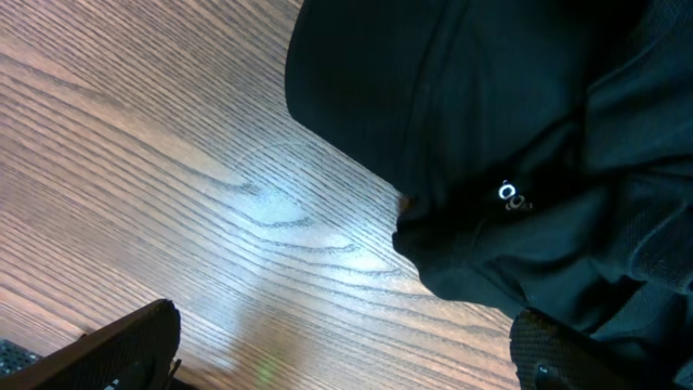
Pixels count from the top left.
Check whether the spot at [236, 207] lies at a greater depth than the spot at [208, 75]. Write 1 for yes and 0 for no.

1

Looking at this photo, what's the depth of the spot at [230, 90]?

About 6.9 inches.

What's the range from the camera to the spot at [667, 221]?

About 5.6 inches.

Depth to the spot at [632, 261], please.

About 5.8 inches.

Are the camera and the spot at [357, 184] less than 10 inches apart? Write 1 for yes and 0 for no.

1

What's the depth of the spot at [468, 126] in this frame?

About 6.3 inches.

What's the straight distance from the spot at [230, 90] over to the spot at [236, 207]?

About 2.7 inches.

